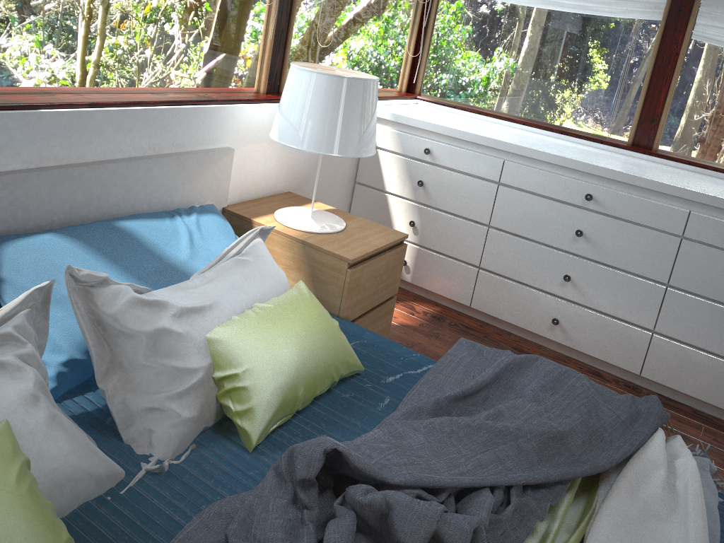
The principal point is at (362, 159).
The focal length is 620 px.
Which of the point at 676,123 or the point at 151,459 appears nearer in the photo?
the point at 151,459

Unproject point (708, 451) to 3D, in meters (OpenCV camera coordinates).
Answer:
(1.27, 1.07, 2.26)

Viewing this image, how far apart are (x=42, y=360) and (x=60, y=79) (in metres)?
0.88

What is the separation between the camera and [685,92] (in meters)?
3.06

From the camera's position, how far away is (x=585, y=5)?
317cm

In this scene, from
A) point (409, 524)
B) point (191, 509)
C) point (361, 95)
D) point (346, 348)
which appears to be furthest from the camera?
point (361, 95)

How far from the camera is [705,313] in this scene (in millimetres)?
2460

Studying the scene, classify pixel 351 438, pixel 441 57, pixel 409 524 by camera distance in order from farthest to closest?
pixel 441 57
pixel 351 438
pixel 409 524

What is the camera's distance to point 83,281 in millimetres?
1403

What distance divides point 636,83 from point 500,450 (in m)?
2.37

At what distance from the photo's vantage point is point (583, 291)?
8.84 feet

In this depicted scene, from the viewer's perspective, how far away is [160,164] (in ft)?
6.66

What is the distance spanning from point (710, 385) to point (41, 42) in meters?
2.72

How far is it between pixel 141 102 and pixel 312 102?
55 cm

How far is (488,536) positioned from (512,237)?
69.9 inches

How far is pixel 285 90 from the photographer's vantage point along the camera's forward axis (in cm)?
222

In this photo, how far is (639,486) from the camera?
1417 millimetres

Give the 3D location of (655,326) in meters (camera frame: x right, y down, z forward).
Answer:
(1.22, 0.69, 2.56)

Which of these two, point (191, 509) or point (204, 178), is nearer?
point (191, 509)

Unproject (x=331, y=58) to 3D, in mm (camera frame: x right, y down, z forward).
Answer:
(-148, -498, 3038)

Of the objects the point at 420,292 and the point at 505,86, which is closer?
the point at 420,292

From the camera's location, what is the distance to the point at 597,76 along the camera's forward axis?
3.26 m

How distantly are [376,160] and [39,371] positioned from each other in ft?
6.85
